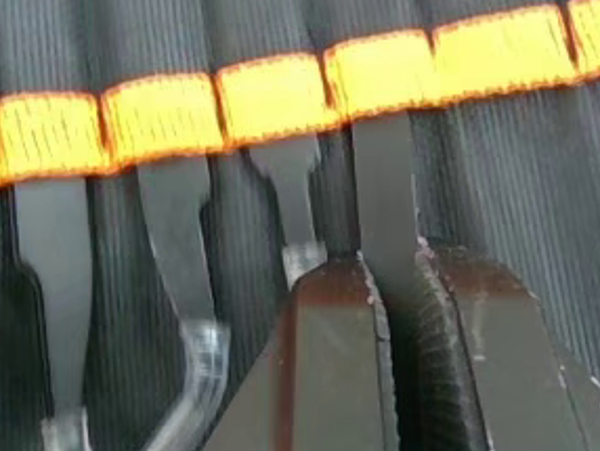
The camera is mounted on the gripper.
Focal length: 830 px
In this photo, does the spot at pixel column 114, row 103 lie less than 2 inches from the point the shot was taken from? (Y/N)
N.
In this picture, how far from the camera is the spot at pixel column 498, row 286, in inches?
3.1
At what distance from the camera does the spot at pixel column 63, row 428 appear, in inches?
3.9
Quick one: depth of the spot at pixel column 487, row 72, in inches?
4.2
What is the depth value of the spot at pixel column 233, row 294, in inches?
4.1
